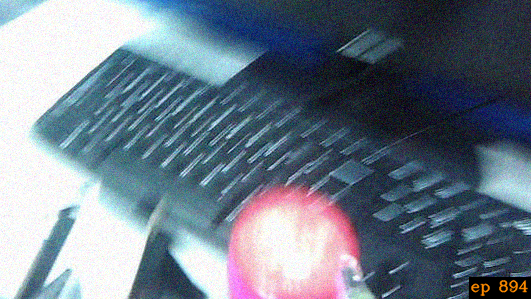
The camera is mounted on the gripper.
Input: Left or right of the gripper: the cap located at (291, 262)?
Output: right
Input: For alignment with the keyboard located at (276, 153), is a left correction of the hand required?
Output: no
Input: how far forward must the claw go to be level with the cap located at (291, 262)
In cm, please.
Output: approx. 1.6 cm
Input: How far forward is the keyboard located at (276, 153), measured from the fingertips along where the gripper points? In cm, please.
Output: approx. 25.7 cm
